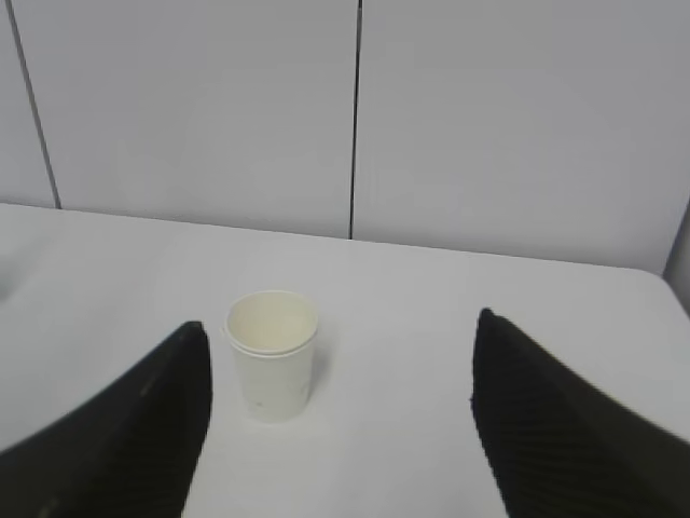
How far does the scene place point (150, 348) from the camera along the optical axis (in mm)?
509

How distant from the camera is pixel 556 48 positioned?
1.847 feet

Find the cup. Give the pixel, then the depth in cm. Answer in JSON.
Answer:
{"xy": [271, 354], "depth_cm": 38.8}

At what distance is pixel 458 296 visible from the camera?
0.590 metres

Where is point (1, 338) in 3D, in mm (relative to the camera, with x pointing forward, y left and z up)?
(514, 334, -95)

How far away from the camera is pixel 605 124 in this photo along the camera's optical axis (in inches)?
23.44

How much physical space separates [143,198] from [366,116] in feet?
1.091

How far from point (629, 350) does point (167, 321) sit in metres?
0.460

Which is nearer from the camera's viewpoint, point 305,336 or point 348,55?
point 305,336

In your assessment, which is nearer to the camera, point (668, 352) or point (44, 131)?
point (668, 352)

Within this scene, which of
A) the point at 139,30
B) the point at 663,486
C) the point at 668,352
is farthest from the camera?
the point at 139,30

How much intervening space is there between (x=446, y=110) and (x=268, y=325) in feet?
1.069

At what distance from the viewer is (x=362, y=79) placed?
0.604 meters

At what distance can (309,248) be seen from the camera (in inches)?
26.20

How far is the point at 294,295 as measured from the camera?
0.441m

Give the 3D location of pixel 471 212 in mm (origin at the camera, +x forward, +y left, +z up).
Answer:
(666, -156, 35)

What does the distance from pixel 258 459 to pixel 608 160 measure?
49.6 centimetres

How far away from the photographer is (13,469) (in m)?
0.067
